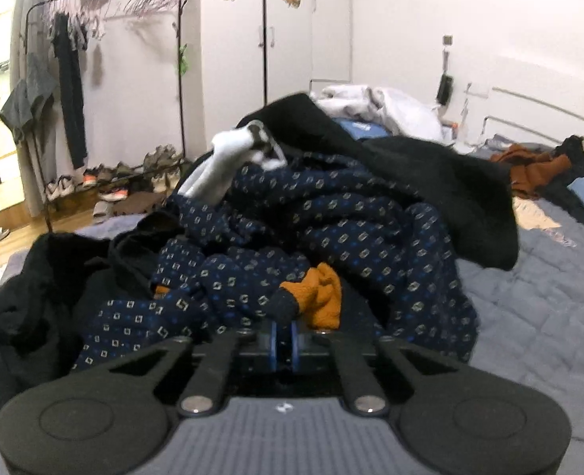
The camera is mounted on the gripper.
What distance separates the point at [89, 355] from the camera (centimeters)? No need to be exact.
about 14 cm
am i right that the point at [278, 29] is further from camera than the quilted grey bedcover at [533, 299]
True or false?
true
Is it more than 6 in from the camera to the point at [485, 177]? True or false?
true
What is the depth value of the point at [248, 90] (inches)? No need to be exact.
about 65 in
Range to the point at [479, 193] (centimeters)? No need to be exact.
about 34 cm
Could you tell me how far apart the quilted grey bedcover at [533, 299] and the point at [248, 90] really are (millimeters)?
about 1775 mm
